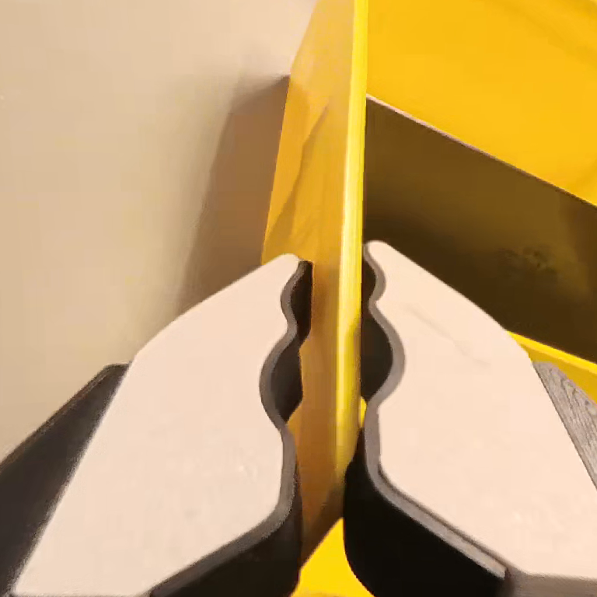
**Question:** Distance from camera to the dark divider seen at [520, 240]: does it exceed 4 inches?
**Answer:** yes

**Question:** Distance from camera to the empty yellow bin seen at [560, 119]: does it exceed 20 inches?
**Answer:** no

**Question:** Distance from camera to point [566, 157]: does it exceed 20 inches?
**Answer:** no

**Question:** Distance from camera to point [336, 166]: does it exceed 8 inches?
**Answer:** no

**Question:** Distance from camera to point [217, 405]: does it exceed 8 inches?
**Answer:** no

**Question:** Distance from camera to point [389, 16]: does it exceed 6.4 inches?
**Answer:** yes

